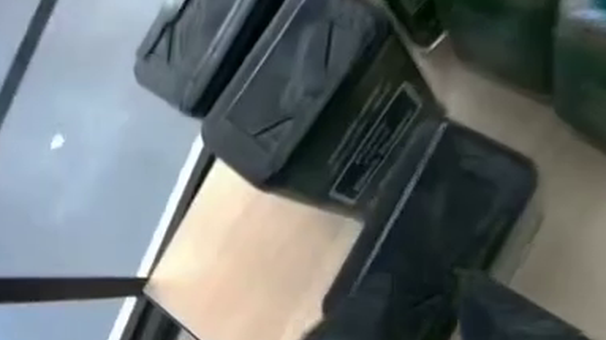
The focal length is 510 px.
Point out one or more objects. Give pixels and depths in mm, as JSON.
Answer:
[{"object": "dark grey block", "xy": [451, 207], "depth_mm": 116}]

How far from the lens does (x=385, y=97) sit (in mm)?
150

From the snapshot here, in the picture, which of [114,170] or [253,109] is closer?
[253,109]

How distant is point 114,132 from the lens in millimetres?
1493

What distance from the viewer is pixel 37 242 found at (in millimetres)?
1539

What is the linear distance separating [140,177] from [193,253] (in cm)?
123.1

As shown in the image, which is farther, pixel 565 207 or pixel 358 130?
pixel 565 207

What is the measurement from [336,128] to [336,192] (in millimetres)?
26

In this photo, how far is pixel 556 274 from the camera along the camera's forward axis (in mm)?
171

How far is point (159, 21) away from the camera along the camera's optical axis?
6.23 inches

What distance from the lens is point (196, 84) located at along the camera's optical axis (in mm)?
148

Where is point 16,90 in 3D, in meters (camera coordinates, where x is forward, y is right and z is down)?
(1.715, -0.869, -0.239)

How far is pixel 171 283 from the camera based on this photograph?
0.244 metres

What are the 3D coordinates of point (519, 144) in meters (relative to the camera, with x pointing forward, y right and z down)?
(0.186, 0.082, -0.010)

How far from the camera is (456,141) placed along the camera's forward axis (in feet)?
0.396

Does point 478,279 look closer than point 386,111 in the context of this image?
Yes

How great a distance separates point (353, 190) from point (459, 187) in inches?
2.12

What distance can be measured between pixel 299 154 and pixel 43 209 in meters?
1.602
